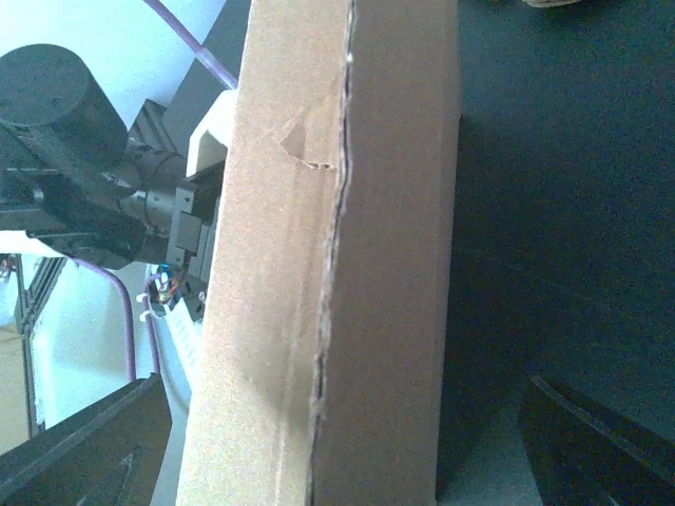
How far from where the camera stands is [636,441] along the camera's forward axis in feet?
0.202

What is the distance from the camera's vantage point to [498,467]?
0.234 m

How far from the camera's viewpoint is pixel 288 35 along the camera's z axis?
0.366 feet

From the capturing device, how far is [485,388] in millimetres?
246

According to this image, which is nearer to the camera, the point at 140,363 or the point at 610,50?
the point at 610,50

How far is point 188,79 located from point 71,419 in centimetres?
60.3

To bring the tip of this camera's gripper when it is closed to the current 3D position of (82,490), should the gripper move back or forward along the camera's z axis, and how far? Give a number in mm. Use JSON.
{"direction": "back", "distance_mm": 28}

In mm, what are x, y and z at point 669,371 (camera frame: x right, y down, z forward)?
(160, 56, 194)

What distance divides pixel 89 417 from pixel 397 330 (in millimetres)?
60

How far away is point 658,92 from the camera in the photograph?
8.54 inches

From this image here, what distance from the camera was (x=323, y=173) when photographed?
0.096 metres

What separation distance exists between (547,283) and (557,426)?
17.6 centimetres

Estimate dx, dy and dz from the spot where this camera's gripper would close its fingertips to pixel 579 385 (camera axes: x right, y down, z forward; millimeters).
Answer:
(127, 36, 121)

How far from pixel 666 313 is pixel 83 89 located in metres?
0.332

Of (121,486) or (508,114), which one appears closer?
(121,486)

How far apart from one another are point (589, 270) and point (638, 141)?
73mm

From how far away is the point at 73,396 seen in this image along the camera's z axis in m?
0.636

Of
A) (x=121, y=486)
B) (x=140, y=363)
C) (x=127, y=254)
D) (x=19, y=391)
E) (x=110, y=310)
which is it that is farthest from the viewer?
(x=19, y=391)

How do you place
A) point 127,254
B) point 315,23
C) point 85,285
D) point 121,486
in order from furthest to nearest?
point 85,285, point 127,254, point 315,23, point 121,486

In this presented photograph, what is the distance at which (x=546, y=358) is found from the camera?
22.8cm

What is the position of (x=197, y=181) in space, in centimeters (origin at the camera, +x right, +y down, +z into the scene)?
(-8.9, -4.8, 27.0)

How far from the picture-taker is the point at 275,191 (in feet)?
0.331

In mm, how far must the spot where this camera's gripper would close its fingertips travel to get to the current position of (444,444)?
194

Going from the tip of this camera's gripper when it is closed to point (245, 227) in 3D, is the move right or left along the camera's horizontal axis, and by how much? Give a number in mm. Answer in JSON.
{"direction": "left", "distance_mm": 25}

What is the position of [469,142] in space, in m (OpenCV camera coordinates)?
(0.094, -0.077, 0.282)

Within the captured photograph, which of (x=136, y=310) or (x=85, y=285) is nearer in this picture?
(x=136, y=310)

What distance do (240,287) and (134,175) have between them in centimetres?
23.6
